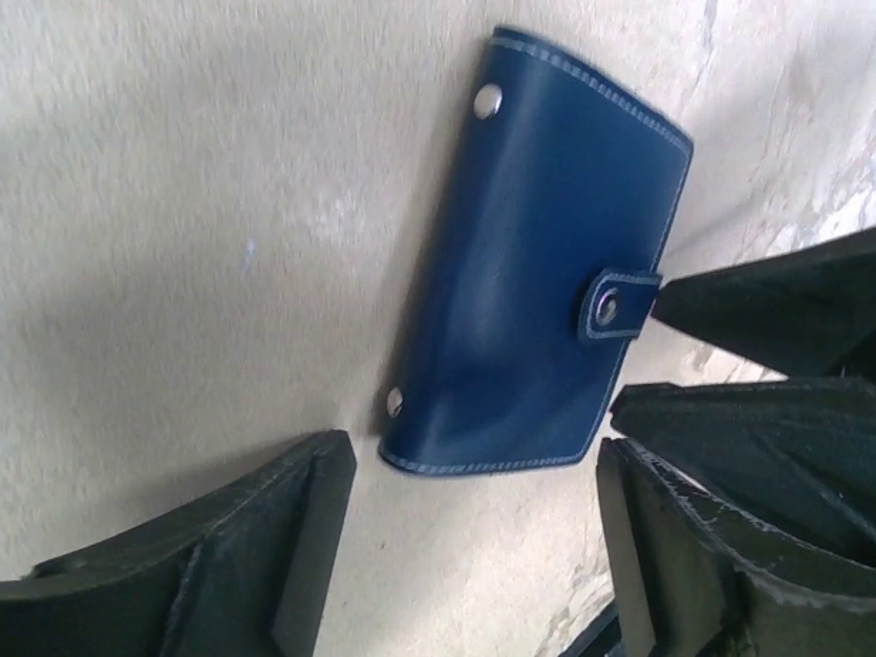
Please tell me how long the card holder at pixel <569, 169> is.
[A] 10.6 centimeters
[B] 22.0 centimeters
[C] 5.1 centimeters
A

